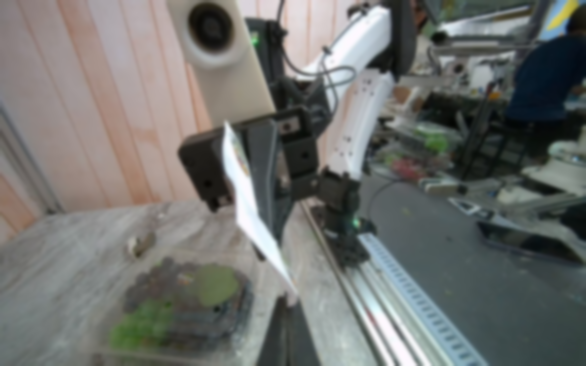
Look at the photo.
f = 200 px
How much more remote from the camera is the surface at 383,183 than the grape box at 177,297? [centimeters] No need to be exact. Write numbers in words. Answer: Forty-one centimetres
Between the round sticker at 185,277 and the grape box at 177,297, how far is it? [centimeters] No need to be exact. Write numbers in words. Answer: Three centimetres
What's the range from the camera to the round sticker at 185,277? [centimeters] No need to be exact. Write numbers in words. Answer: Thirty centimetres
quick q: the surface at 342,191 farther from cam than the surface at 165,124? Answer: No
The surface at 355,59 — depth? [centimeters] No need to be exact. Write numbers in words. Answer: Thirty-one centimetres
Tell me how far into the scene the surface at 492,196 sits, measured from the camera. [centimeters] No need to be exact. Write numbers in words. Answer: Sixty-two centimetres
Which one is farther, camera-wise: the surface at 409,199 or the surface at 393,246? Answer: The surface at 409,199
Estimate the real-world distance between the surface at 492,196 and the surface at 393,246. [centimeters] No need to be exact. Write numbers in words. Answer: Forty-four centimetres
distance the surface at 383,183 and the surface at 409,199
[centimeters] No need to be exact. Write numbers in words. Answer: Ten centimetres
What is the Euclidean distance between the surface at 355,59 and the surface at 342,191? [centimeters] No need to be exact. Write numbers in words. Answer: Twenty-two centimetres
